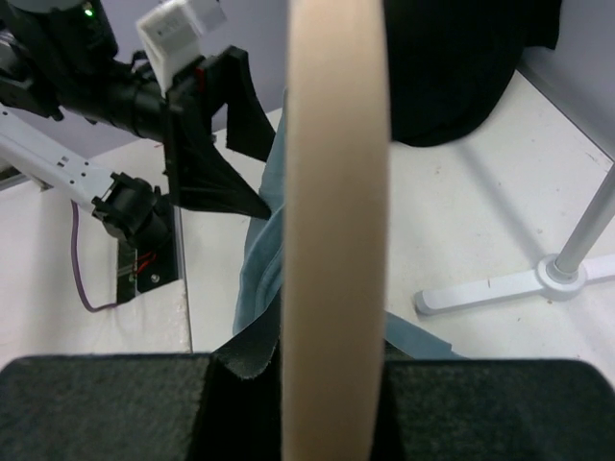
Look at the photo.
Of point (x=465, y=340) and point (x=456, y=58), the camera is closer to point (x=465, y=340).
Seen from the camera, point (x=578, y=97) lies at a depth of 25.4 in.
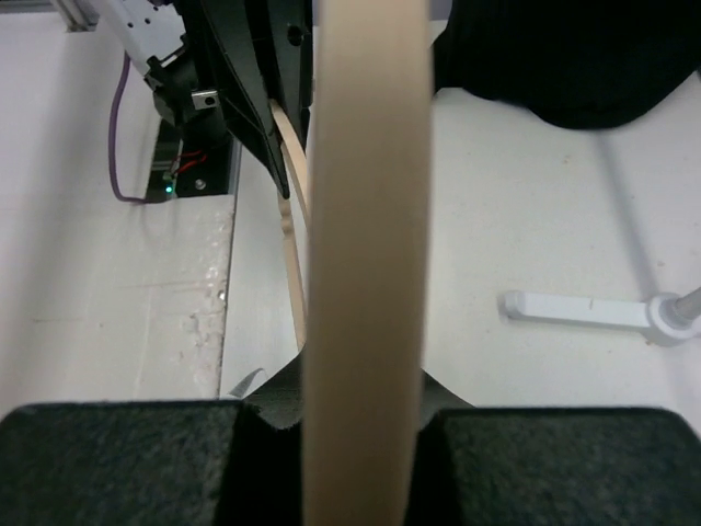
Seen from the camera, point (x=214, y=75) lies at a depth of 9.6 in.
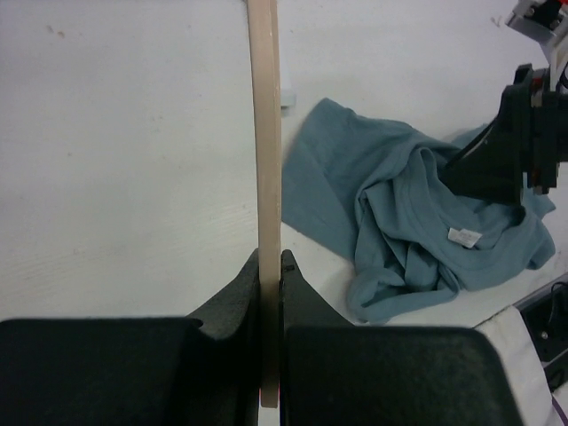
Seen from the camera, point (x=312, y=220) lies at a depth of 15.6 in.
